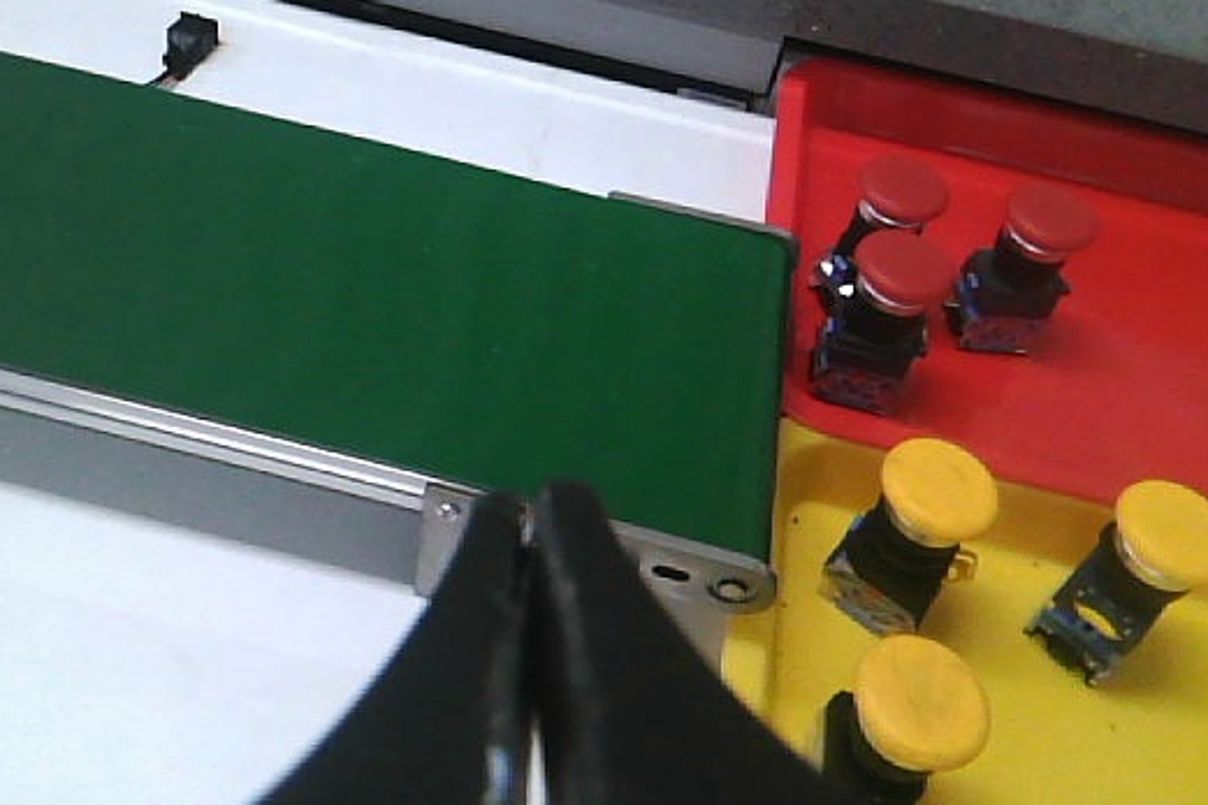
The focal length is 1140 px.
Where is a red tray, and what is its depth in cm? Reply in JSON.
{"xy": [1148, 383], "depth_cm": 51.4}
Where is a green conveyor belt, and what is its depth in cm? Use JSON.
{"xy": [483, 328], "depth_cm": 40.6}
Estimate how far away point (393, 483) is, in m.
0.366
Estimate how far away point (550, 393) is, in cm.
39.0
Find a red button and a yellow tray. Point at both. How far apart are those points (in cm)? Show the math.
Red button: pixel (900, 186), depth ≈ 47.2 cm
Yellow tray: pixel (1153, 757), depth ≈ 39.2 cm
Gap in the image plane ≈ 20.9 cm
Depth gap = 47.2 − 39.2 = 8.0 cm
Total distance = √(gap in the image plane² + depth gap²) = √(20.9² + 8.0²) = 22.4 cm
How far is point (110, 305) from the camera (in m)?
0.393
